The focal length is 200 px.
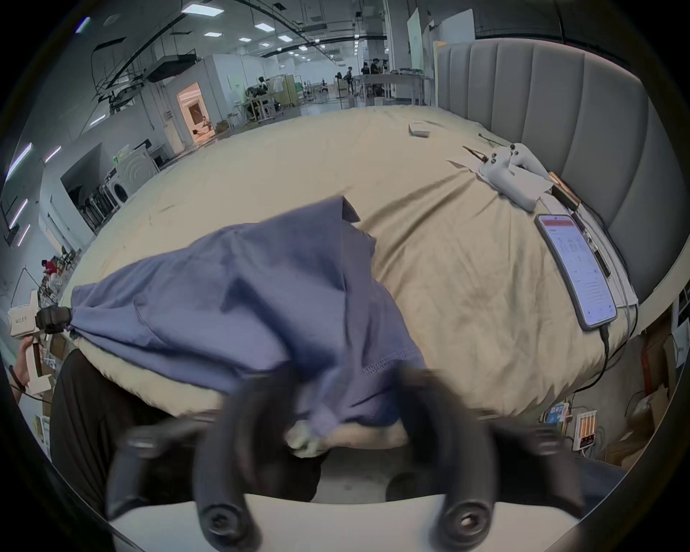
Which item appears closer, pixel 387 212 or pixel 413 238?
pixel 413 238

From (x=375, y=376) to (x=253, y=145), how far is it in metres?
0.70

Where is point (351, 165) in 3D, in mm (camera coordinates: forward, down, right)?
(302, -180, 11)

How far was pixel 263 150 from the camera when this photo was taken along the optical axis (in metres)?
0.45

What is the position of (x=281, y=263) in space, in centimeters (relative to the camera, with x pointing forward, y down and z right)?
(17.7, -1.1, -5.7)

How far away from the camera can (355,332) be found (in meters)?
0.15

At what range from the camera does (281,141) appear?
47.7 cm

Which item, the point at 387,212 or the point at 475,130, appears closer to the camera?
the point at 387,212

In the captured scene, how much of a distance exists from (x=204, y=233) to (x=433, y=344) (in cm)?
30.9

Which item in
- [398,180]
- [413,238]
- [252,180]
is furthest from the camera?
[252,180]

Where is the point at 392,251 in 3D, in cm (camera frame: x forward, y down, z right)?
(17.9, -2.2, 4.3)

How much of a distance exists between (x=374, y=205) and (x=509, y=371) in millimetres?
209

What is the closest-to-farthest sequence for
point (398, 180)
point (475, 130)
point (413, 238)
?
1. point (413, 238)
2. point (398, 180)
3. point (475, 130)

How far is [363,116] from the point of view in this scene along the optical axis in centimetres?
56.8

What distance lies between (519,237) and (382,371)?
0.21m

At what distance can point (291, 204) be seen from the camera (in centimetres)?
25.0

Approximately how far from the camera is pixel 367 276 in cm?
18.0

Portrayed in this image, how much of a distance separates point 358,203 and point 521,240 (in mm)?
197

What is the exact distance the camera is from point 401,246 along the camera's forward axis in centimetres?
18.1

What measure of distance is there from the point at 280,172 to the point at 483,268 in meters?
0.34

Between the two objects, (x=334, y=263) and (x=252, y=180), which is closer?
(x=334, y=263)

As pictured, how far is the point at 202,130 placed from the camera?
4.59 metres

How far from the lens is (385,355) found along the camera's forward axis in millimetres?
152
